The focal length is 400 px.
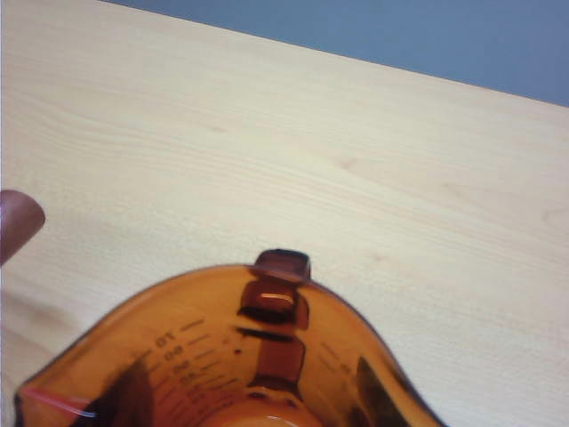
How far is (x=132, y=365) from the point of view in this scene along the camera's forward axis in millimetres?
75

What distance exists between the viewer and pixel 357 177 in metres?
0.260

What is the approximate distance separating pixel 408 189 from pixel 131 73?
235 mm

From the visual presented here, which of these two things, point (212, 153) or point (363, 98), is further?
point (363, 98)

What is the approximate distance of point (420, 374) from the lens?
0.531ft

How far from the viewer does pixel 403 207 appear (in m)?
0.242

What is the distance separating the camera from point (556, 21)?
1.139 feet

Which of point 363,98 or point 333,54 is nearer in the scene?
point 363,98

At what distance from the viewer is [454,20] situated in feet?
1.209

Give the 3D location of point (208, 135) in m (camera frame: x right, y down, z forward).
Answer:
(-0.055, -0.052, 0.273)

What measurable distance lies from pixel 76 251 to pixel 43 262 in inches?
0.55

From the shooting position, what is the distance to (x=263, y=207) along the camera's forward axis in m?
0.225

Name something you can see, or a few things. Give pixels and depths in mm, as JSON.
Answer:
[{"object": "amber cup", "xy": [258, 364], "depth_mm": 93}]

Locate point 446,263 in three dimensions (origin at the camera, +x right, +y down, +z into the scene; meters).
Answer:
(0.082, 0.027, 0.212)

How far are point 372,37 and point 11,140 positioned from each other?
0.319 meters

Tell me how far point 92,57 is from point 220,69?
0.104 metres

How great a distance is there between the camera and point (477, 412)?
15.3cm

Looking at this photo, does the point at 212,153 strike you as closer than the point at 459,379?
No
